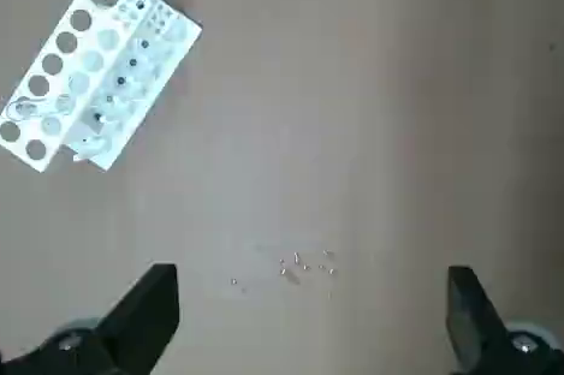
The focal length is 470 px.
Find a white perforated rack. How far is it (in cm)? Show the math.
Location: (117, 46)
Edge pixels: (43, 47), (145, 115)
Apparent size = √((145 − 43)² + (115 − 47)²) = 123 px
Real size ≈ 13.8 cm
Distance from the camera = focal length × real size ÷ apparent size = 470 × 13.8 ÷ 123 = 52.7 cm
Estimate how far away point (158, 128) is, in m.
0.59
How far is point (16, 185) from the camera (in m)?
0.60
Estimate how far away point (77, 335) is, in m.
0.10
